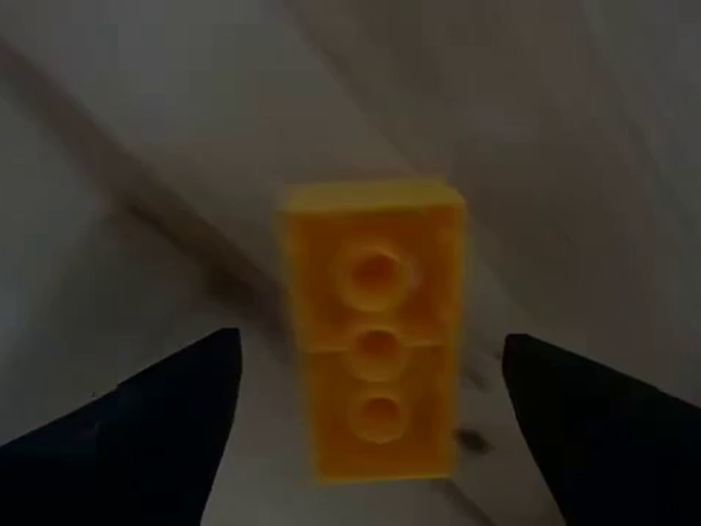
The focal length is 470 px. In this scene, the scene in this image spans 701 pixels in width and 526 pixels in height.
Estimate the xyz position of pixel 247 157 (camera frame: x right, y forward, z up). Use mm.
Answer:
(-22, 102, 23)

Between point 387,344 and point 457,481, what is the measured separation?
0.217 feet

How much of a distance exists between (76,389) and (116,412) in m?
0.07

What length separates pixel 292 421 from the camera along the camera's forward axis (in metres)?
0.13

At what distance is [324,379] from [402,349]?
0.059 ft

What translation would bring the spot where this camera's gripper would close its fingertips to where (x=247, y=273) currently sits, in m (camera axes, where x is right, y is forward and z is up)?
(-0.031, 0.002, 0.017)

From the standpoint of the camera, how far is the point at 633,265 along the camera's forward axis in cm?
11.3

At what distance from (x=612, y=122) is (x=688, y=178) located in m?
0.02

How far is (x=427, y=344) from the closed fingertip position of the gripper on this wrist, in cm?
1.7

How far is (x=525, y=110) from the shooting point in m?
0.10

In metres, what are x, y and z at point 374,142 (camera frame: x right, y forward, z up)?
(0.005, 0.101, 0.026)

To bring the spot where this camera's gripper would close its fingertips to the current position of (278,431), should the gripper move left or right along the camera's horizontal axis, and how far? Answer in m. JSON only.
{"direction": "left", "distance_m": 0.026}

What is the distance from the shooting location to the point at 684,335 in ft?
0.40

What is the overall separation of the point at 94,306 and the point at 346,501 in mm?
90

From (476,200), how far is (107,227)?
0.08 m

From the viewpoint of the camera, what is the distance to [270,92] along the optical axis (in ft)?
0.32

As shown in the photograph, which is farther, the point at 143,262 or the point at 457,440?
the point at 457,440

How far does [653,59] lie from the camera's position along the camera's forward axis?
97 mm

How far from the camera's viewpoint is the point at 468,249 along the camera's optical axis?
0.362 ft

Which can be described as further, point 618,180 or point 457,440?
point 457,440

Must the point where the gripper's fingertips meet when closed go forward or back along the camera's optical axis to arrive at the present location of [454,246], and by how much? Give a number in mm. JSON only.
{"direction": "back", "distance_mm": 20}

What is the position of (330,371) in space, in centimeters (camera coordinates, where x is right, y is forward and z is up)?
(-0.4, 9.9, -2.3)

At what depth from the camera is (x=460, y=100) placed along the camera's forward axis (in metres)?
0.10

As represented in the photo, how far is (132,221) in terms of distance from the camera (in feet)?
0.35
